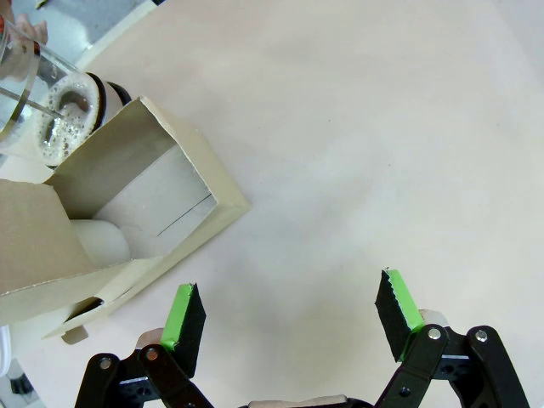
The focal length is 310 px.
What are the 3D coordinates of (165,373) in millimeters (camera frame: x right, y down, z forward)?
(-33, 51, 82)

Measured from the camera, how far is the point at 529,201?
210 mm

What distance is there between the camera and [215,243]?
248mm

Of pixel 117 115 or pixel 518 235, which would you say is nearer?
pixel 117 115

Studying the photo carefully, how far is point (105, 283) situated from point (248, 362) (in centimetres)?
13.6

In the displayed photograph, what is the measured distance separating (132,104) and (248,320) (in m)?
0.184

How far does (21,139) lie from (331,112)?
23.6cm

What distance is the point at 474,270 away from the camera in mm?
216

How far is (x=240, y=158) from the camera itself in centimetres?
25.0

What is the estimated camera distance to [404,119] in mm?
232

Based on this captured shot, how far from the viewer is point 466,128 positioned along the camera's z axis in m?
0.224

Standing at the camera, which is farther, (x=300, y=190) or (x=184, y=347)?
(x=300, y=190)

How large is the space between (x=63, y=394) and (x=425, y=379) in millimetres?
402

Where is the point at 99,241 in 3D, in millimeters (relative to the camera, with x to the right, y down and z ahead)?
(-138, 27, 219)

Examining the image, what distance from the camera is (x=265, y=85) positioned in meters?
0.250

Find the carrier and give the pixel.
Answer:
[152, 260]

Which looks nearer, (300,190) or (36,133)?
(36,133)

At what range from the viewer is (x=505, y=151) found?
0.711ft
